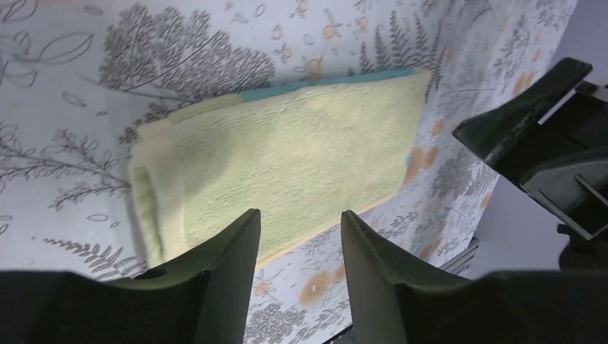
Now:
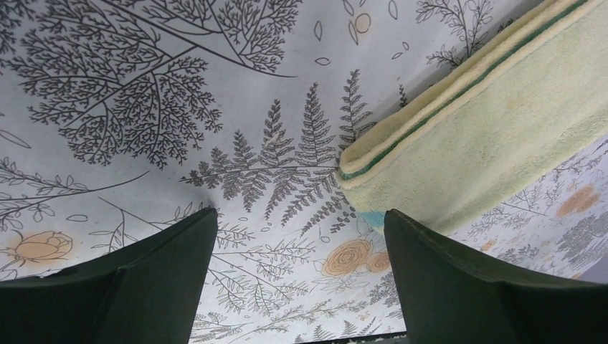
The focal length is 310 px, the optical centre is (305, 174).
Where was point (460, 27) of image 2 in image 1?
[63, 168]
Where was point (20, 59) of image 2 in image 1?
out of view
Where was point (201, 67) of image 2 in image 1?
out of view
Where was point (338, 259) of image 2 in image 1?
out of view
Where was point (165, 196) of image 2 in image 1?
out of view
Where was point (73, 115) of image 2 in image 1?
out of view
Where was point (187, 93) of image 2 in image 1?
out of view
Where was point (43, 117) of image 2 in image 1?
out of view
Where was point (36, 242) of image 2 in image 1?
out of view
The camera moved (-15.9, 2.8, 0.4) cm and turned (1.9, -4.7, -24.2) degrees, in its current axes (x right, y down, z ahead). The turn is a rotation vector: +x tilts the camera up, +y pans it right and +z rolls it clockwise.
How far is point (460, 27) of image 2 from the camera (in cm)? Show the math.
Match in image 1: (63, 168)
Lens distortion: small
With the camera's turn undone = (63, 168) rotated by (-1.9, 4.7, 24.2) degrees = (122, 90)
Parallax in x = 122 - 460 = -338 px
Pixels from centre = 122 - 305 = -183 px
Depth = (focal length × move right - pixels from centre × move ahead) / parallax = (310 × (-15.9) - (-183) × 0.4) / (-338) = (-4929 - (-73.2)) / (-338) = -4855.8 / (-338) = 14.4 cm
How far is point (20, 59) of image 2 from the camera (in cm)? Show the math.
Match in image 1: out of view, so can't triangulate
Estimated depth ≈ 9.0 cm
